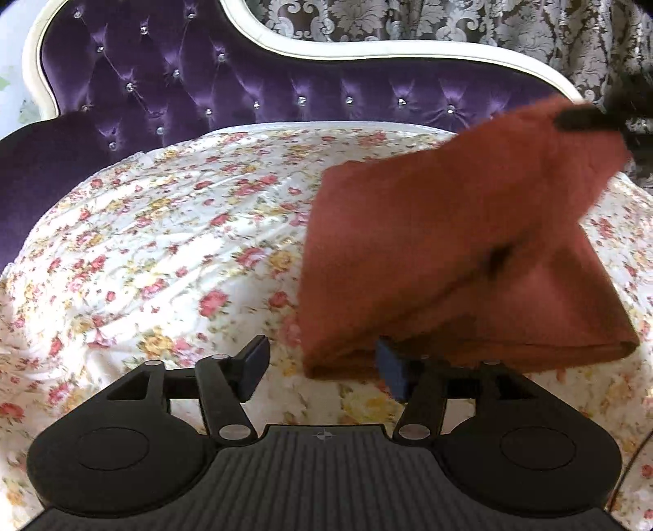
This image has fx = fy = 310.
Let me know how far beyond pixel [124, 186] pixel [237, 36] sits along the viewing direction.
Around 88 millimetres

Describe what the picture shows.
A black gripper is in front of a bed with floral bedding and a purple tufted headboard, with a folded rust-coloured cloth held up at the right by another dark gripper-like object.

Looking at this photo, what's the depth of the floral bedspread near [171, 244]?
Around 278 millimetres

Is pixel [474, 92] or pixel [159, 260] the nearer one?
Pixel [159, 260]

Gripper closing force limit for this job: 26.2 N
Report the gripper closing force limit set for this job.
26.2 N

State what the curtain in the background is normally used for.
It is normally used to cover a window for privacy and to block light.

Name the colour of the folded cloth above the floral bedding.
Rusty orange-brown

